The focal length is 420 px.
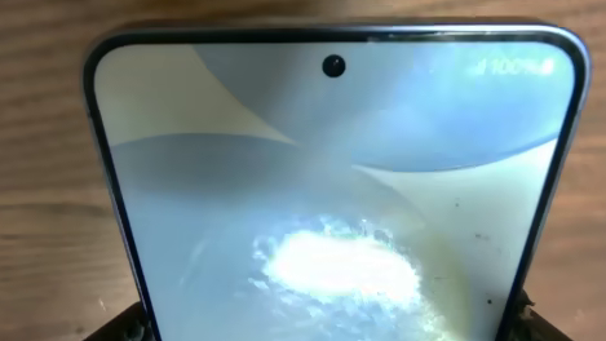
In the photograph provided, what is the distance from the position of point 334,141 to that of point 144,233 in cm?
3.7

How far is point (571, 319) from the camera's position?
28.6cm

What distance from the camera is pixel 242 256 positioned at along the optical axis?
0.076m

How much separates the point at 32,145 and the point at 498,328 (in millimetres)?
153

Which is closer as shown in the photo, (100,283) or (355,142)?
(355,142)

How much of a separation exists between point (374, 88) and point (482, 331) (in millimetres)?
55

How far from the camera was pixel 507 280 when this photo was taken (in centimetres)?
7.6

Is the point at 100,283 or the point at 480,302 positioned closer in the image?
the point at 480,302

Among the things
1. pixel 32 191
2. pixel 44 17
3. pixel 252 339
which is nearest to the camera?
pixel 252 339

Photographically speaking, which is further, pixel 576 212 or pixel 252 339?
pixel 576 212

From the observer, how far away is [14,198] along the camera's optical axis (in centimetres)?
15.6

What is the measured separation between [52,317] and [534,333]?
0.650ft

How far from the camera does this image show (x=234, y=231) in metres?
0.074

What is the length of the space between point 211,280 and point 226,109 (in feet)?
0.113

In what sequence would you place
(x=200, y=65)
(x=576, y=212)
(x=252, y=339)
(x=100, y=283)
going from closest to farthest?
(x=200, y=65) < (x=252, y=339) < (x=100, y=283) < (x=576, y=212)

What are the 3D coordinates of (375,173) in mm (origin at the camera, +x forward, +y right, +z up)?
(67, 12, -1)

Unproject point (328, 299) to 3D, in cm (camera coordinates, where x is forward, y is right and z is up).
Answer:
(8.0, 0.5, -2.5)

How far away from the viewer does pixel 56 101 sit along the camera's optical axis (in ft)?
0.462

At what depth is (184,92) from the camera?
6.1 cm

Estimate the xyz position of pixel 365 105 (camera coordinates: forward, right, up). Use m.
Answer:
(0.062, 0.009, 0.010)

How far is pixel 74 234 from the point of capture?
6.66 inches

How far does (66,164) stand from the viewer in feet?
0.503
